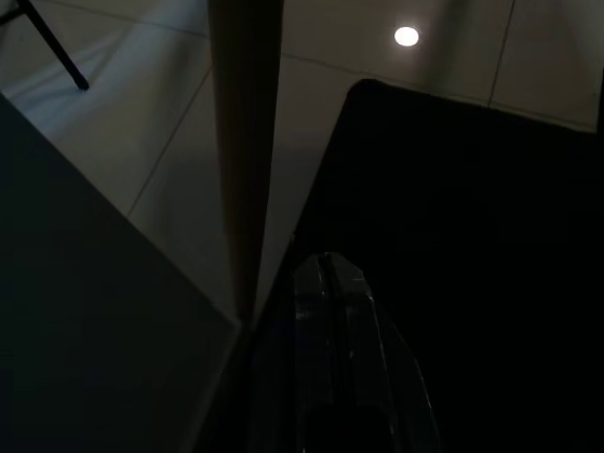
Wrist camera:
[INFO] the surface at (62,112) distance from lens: 38 in.
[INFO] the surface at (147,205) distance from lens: 34 in.
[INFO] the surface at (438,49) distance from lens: 37 in.
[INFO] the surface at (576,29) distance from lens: 37 in.
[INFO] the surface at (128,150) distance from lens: 36 in.
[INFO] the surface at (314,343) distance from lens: 3 in.
